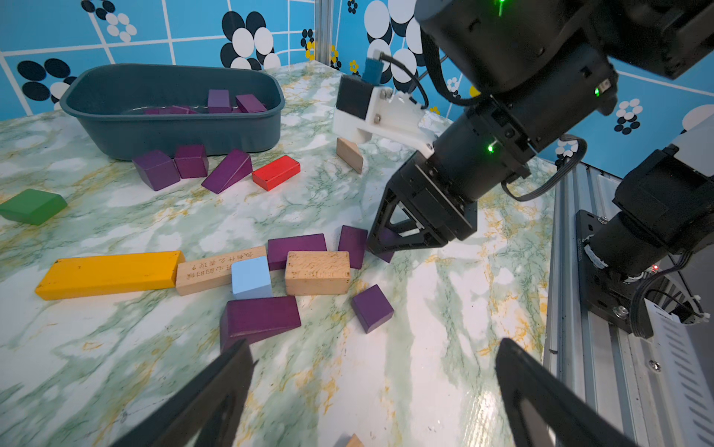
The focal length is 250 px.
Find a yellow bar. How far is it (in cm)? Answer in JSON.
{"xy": [95, 275], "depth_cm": 21.1}
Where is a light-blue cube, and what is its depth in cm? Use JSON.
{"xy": [249, 272], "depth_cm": 22.3}
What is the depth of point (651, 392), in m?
0.241
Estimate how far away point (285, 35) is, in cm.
67.6
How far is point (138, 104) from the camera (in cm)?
39.5
